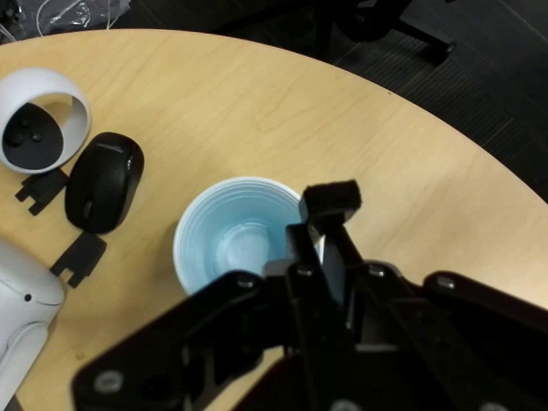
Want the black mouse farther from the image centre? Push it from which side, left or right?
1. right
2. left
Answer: 1
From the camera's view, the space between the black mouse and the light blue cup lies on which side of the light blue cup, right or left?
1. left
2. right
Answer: 1
